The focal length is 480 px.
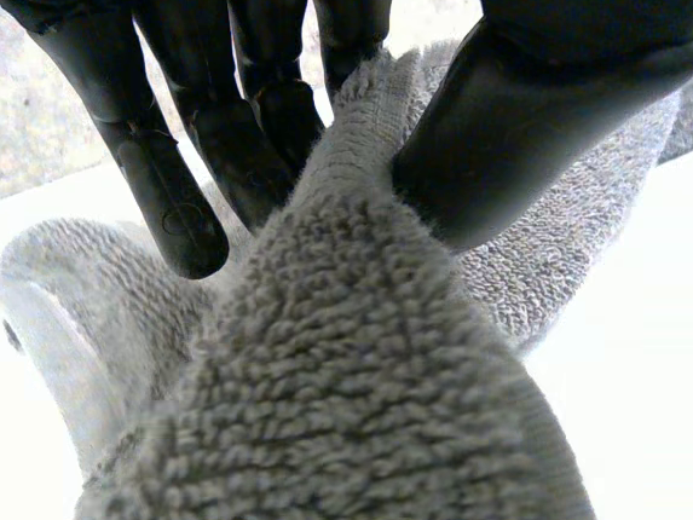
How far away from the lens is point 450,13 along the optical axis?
0.871m

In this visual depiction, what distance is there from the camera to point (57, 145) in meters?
0.604

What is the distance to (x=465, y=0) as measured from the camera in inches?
34.59

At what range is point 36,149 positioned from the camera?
593 millimetres

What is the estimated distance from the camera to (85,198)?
0.532m

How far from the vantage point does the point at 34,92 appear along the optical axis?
22.67 inches

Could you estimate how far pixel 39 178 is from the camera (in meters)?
0.603

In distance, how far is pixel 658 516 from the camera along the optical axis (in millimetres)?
198

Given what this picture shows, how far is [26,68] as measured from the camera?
1.852 feet
